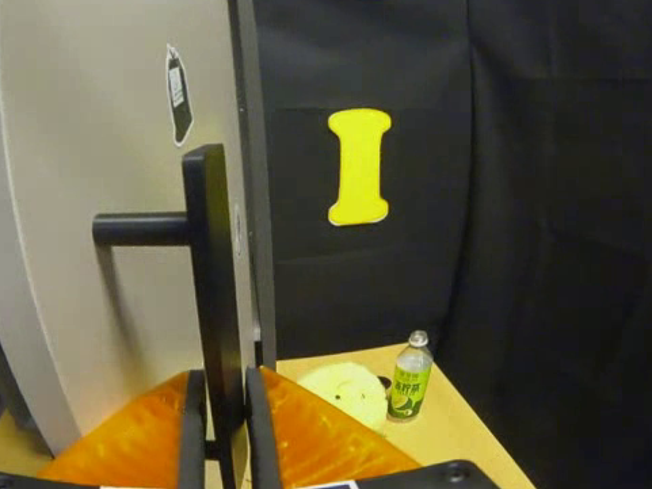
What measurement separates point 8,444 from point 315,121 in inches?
38.85

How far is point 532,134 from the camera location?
0.94 meters

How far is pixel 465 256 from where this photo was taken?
45.77 inches

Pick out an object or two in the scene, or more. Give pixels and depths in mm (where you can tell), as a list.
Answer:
- pale grey shoe cabinet door (75, 86)
- green-labelled bottle (410, 377): 691 mm
- black bar handle (210, 248)

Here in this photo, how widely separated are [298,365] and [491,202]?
0.65 meters

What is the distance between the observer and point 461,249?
1138 mm

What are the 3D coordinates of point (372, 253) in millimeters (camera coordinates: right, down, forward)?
(113, 29, 1064)

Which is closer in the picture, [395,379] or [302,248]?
[395,379]

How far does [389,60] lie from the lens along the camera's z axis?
2.955 ft

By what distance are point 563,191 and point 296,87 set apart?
0.67m

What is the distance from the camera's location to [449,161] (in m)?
1.03

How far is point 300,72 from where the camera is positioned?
33.75 inches

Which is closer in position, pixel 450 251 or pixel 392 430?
pixel 392 430

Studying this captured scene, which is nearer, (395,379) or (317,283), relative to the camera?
(395,379)

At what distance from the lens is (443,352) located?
127.5 cm

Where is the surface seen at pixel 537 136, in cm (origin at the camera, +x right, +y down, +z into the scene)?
(51.8, -26.0, 92.2)

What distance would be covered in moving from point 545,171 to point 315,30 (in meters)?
0.65

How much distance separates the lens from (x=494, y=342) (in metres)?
1.14
